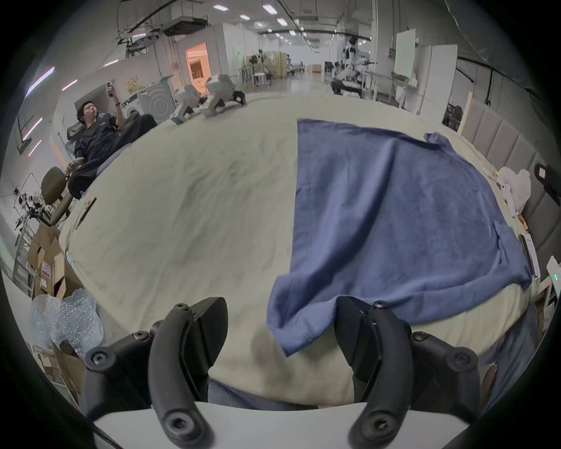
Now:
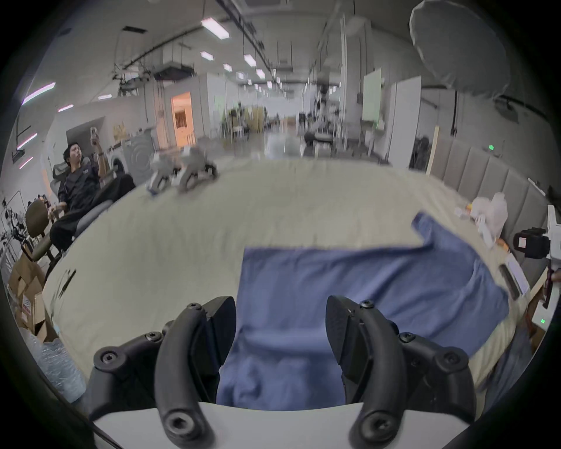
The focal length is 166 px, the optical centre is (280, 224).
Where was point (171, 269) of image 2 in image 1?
[204, 165]
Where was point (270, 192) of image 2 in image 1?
[304, 113]
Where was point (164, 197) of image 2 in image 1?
[191, 123]
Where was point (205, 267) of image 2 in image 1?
[242, 160]
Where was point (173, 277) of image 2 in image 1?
[206, 171]
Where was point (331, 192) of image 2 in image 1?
[364, 119]
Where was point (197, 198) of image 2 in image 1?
[227, 118]
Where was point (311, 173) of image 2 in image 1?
[343, 104]
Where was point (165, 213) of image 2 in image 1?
[194, 132]
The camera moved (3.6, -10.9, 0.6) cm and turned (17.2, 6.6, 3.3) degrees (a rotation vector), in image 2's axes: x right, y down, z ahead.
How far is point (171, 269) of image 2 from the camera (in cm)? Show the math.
Same point in image 1: (204, 165)
Lens distortion: too large to triangulate
Depth ≈ 28.4 cm
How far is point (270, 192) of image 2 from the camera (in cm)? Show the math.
Same point in image 1: (304, 113)
Lens distortion: too large to triangulate
Depth ≈ 55.8 cm
